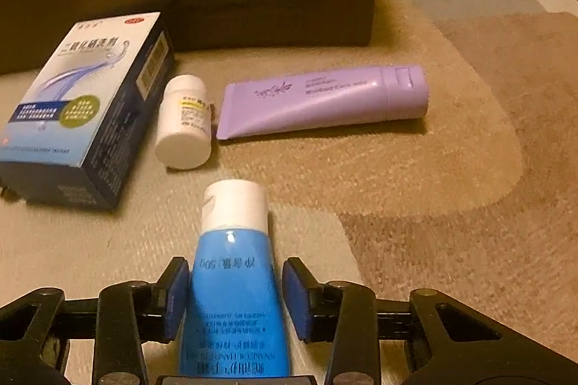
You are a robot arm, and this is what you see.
[request] Is the white pill bottle at column 185, row 123 closer to the image's left edge than to its right edge?
[reply] yes
[request] Imagine showing someone this image flipped left-to-right; which object would they see farther left, the white pill bottle at column 185, row 123 or the purple tube?
[reply] the purple tube
[request] If the blue medicine carton at column 87, row 112 and the white pill bottle at column 185, row 123 were moved into a crowded drawer, which would need the larger clear patch, the blue medicine carton at column 87, row 112 or the white pill bottle at column 185, row 123?
[reply] the blue medicine carton
[request] To move the white cap at column 235, row 206 onto the spot of the purple tube by the shortest path, which way does it go in the image, right or left?
[reply] right
[request] Picture a shutter sliding up over the image from the bottom. Which gets covered first: the white cap at column 235, row 206 or the purple tube?
[reply] the white cap
[request] Would panning the wrist camera slightly left bring the blue medicine carton at column 87, row 112 nearer the image centre?
[reply] yes
